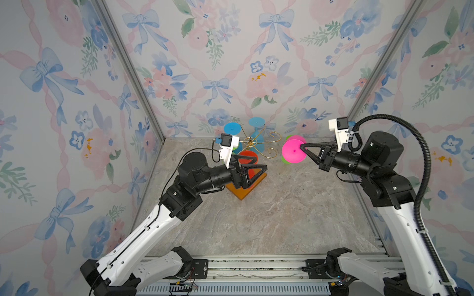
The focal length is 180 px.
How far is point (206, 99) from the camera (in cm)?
105.0
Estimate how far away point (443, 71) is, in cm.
62.3
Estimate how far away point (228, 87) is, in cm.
99.5
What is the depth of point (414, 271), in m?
0.39
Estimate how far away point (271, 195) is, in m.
0.98
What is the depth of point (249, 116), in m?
1.14
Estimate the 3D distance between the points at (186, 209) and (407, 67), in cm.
102.1
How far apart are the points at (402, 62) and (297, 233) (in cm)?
87.5
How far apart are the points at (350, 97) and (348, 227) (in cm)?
69.6
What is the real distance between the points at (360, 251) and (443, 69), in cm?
74.9
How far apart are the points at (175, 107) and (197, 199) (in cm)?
78.7
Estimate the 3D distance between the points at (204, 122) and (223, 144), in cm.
72.7
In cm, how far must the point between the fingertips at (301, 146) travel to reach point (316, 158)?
6.0
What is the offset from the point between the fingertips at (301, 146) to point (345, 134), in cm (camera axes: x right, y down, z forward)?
9.7, -2.9, -7.0
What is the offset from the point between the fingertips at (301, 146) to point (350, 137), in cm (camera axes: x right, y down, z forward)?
10.9, -1.9, -7.3
